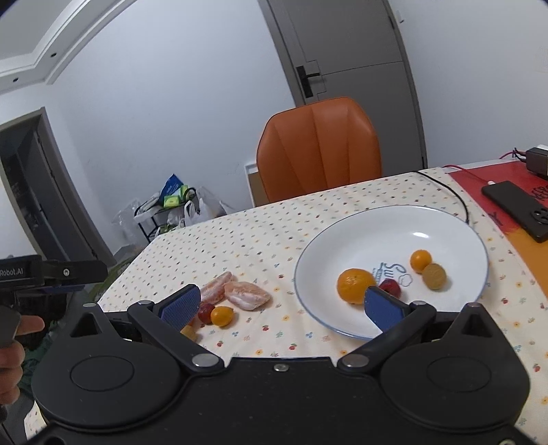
Operator: How far into the scene is point (90,249), counting from the camera?
Robot: Depth: 2.41 meters.
Operator: From the viewpoint of this shot, is point (262,197) under 4.6 meters away? Answer yes or no.
Robot: yes
Operator: whats closer to the camera point (401,213) or point (126,183)
Robot: It looks like point (401,213) is nearer.
Operator: Point (415,135) vs point (266,250): is the first one farther from the camera? Answer yes or no.
Robot: yes
